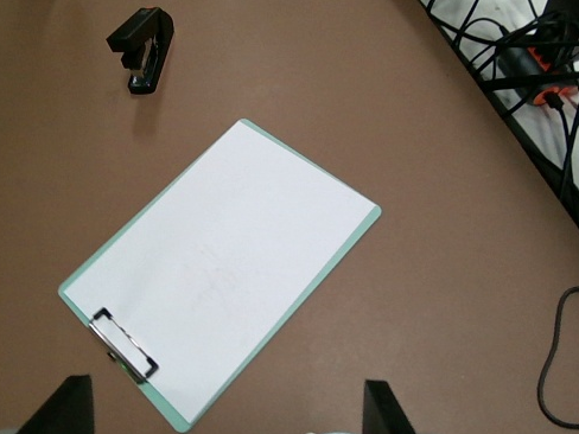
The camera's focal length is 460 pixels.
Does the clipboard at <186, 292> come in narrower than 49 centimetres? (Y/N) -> Y.
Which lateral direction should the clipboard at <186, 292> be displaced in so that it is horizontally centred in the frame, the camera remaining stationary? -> Right.
